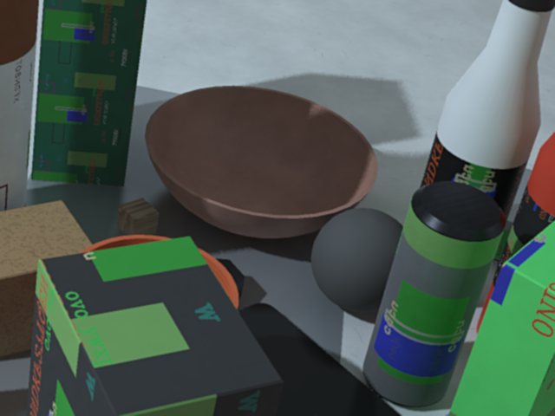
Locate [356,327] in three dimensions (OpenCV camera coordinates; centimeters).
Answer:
(5.1, 7.6, 77.4)

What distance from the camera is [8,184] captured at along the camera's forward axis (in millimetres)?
712

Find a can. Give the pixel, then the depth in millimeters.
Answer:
(432, 292), 667 millimeters

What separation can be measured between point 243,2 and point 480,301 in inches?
16.94

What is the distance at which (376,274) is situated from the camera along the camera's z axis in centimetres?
74.4

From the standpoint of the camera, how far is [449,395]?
2.418ft

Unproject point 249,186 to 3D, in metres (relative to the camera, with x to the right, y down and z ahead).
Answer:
(-0.020, -0.015, 0.873)

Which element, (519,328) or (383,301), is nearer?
(519,328)

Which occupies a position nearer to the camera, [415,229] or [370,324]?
[415,229]

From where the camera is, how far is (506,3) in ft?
2.30

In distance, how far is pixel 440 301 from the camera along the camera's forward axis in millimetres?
670

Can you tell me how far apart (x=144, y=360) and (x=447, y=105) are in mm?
338

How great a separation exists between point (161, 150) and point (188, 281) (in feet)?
1.13

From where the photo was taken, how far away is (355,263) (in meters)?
0.74

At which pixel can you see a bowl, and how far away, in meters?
[259, 159], 0.899 meters

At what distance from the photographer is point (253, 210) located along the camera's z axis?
33.48 inches

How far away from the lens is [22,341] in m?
0.70

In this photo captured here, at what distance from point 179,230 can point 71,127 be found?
0.10m

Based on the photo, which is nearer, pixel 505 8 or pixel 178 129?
pixel 505 8
